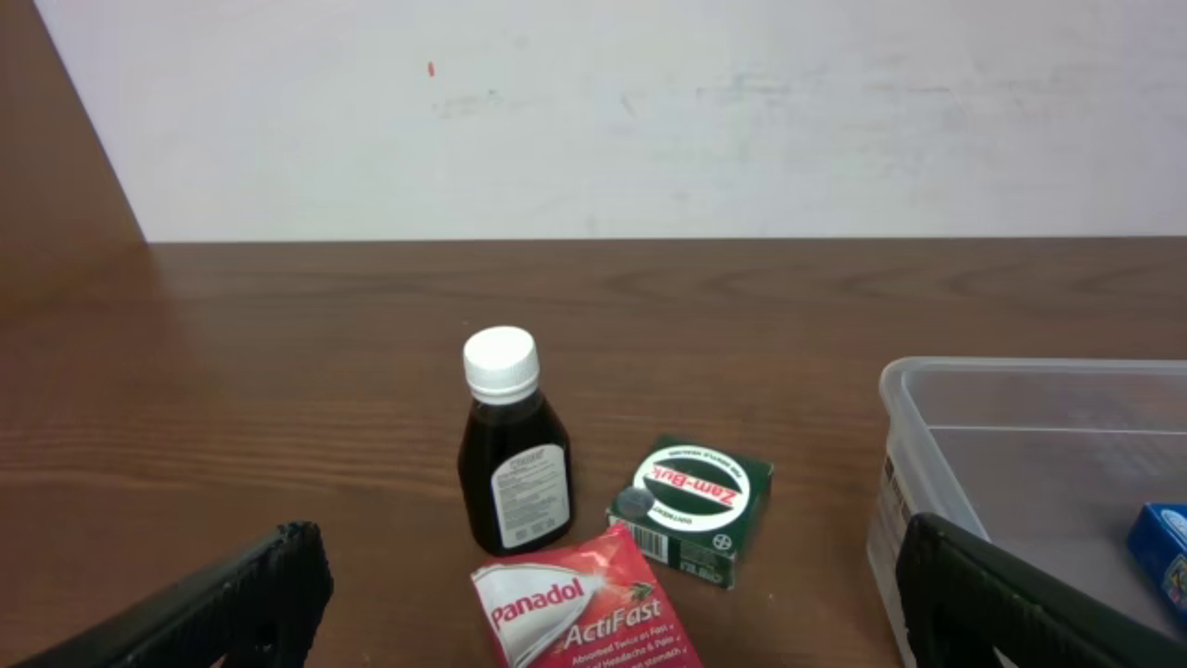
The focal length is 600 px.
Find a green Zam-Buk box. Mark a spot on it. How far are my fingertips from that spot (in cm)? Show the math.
Where the fingertips would meet: at (593, 549), depth ≈ 9.5 cm
Green Zam-Buk box: at (690, 503), depth ≈ 28.2 cm
Ahead = object depth − fingertip depth = 28.2 − 9.5 = 18.7 cm
Right of the fingertips ≈ 4.3 cm
Down from the fingertips ≈ 4.5 cm
Distance = √(ahead² + right² + down²) = √(18.7² + 4.3² + 4.5²) = 19.7 cm
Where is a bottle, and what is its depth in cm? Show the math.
Pixel: (512, 457)
Opposite edges: (462, 443), (568, 438)
Apparent span = √((568 − 462)² + (443 − 438)²) = 106 px
True span ≈ 4.8 cm
Distance from the camera = focal length × true span / apparent span = 600 × 4.8 / 106 = 27.2 cm
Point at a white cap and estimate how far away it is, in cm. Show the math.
Pixel: (501, 360)
Opposite edges: (501, 327), (501, 403)
Apparent span = 403 − 327 = 76 px
True span ≈ 3.3 cm
Distance from the camera = focal length × true span / apparent span = 600 × 3.3 / 76 = 26.1 cm
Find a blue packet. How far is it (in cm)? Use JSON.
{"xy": [1156, 540], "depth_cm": 25.6}
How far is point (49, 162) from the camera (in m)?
0.561
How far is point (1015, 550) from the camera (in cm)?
28.3
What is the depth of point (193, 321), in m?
0.504
